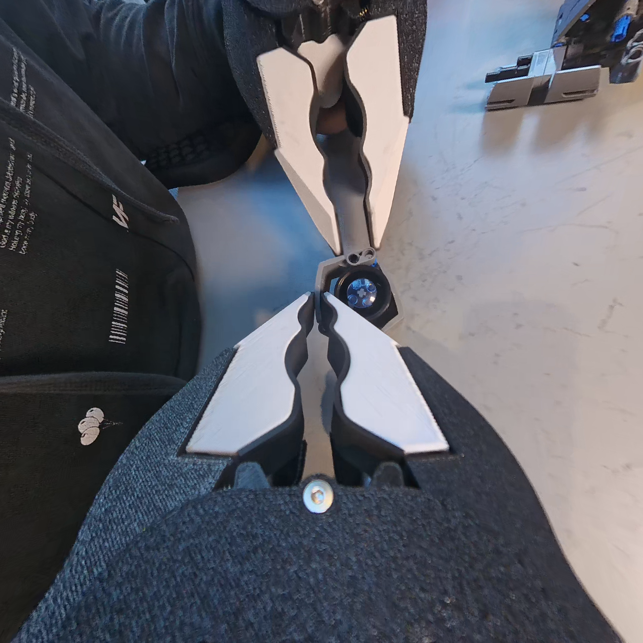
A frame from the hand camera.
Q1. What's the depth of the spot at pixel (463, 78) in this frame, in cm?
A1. 20.0

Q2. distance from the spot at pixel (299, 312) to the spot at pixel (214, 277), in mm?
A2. 158

